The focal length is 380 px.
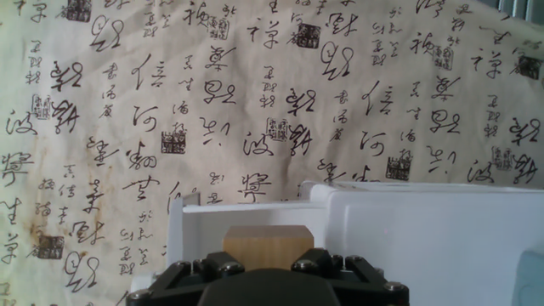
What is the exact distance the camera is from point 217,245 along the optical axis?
0.407 meters

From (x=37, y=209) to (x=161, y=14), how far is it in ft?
0.967

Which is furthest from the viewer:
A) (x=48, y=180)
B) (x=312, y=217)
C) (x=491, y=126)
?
(x=491, y=126)

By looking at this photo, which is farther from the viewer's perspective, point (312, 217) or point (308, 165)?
point (308, 165)

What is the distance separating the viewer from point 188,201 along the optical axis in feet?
1.116

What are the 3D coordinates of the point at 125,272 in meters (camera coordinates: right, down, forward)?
(-0.189, 0.156, 0.489)

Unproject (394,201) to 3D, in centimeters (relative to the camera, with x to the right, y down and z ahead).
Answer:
(9.7, 4.2, 31.1)

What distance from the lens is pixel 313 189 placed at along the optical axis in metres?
0.409

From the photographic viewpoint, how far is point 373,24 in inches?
20.50

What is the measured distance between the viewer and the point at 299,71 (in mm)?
512

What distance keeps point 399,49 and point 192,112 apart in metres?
0.290

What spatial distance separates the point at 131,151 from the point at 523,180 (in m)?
0.522

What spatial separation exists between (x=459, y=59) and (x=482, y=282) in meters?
0.325

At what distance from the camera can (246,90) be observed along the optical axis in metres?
0.504

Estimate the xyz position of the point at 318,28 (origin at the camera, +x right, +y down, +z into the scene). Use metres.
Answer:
(0.059, -0.163, 0.517)

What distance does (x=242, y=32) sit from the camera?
51.0 cm

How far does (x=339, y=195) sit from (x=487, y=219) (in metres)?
0.122

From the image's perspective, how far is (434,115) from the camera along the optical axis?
519mm

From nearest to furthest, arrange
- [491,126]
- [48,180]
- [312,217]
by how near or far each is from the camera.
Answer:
[312,217] < [48,180] < [491,126]

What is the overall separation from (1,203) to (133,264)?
0.183 m

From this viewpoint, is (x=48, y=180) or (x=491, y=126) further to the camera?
(x=491, y=126)

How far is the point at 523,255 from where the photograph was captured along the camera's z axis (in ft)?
1.024

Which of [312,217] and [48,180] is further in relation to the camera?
[48,180]
